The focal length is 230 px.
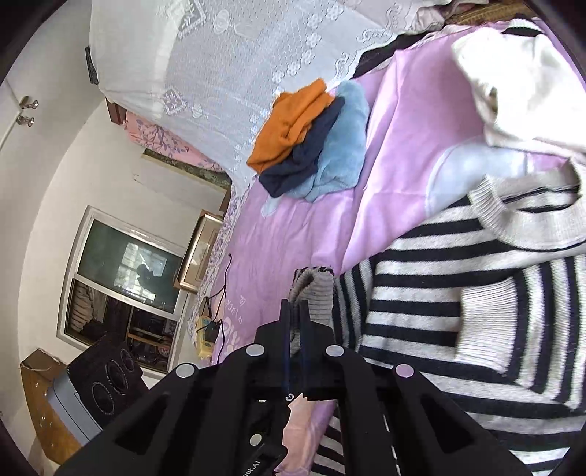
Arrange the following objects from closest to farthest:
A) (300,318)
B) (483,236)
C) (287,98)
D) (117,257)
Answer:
(300,318) → (483,236) → (287,98) → (117,257)

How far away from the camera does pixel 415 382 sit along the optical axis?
58mm

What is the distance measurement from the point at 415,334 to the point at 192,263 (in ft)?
5.756

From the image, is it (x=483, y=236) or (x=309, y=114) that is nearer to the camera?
(x=483, y=236)

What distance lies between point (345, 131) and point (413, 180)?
0.164m

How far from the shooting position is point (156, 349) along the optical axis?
1.788 metres

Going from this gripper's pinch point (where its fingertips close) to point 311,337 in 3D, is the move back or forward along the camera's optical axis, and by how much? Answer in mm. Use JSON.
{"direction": "back", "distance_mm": 39}

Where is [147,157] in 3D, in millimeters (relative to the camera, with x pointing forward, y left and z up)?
(1412, 1177, 738)

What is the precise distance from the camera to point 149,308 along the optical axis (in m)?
1.599

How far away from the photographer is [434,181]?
23.3cm

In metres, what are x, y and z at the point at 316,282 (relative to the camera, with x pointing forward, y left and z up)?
(0.144, -0.015, -0.021)

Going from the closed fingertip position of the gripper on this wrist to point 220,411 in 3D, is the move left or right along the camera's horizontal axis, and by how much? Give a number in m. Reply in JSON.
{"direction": "left", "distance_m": 0.022}

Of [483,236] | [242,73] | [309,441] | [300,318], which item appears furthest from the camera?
[242,73]

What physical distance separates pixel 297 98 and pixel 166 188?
1.561 meters

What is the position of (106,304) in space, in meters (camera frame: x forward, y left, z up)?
(1.506, 1.738, -0.510)

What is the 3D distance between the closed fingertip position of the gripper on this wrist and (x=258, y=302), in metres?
0.388

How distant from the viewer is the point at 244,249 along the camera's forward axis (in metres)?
0.714

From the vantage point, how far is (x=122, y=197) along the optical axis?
134.2 centimetres

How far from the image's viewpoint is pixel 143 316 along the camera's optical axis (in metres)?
1.733

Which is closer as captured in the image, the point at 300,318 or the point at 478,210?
the point at 300,318

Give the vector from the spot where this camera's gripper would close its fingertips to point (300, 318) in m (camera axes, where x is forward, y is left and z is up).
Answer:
(-0.025, -0.002, 0.004)

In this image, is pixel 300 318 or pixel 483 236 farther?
pixel 483 236

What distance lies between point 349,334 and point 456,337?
0.138 meters

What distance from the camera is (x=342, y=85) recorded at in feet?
1.254

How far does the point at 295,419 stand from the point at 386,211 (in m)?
0.326

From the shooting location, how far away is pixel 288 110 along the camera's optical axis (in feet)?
1.179

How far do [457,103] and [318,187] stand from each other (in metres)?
0.296
